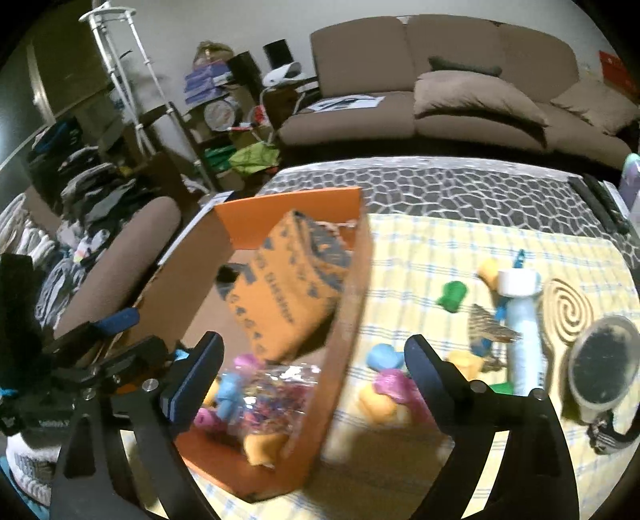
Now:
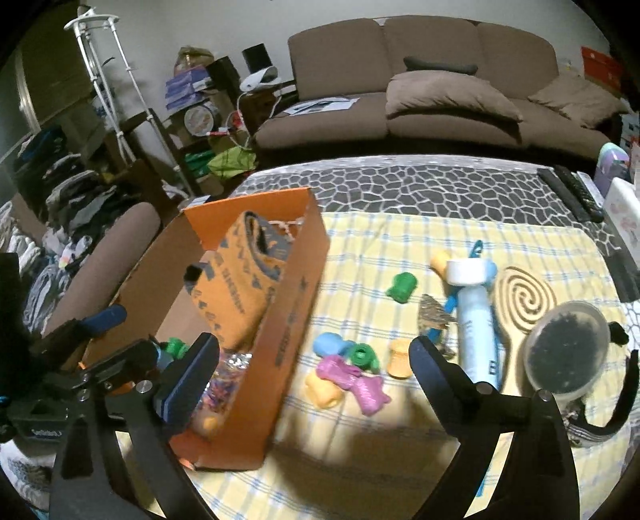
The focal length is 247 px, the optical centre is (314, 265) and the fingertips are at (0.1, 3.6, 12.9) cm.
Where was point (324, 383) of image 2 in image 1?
[381, 398]
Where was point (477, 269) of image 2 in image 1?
[528, 281]
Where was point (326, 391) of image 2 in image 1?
[381, 406]
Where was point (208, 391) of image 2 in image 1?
[251, 407]
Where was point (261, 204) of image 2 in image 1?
[309, 203]
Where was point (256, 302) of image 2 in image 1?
[310, 312]
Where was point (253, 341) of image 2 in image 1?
[300, 352]
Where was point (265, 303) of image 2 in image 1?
[322, 314]
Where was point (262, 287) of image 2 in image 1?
[320, 296]
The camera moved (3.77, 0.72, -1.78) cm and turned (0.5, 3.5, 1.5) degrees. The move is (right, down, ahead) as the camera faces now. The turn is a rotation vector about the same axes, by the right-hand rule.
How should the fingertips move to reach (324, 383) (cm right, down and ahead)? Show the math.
Match in image 1: (381, 398)
Lens distortion: too large to triangulate
Depth by eye ≈ 19.4 cm
Right of the camera ≈ 0.9 cm
Down from the camera ≈ 10.0 cm
From the fingertips = (right, down, depth) − fingertips = (0.9, 10.0, 19.4) − (0.1, 3.6, 12.9) = (0.8, 6.4, 6.5) cm
If I closed now, would that point be between the fingertips? no
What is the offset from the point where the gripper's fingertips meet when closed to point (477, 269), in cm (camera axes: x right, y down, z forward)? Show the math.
Match in image 1: (528, 281)
Lens distortion: too large to triangulate
Depth by eye ≈ 19.6 cm
Right of the camera ≈ 15.4 cm
Down from the camera ≈ 0.3 cm
From the fingertips = (right, down, depth) − fingertips = (15.4, 0.3, 19.6) − (0.1, 3.6, 12.9) = (15.3, -3.3, 6.7) cm
If I closed now, would that point be between the fingertips? no
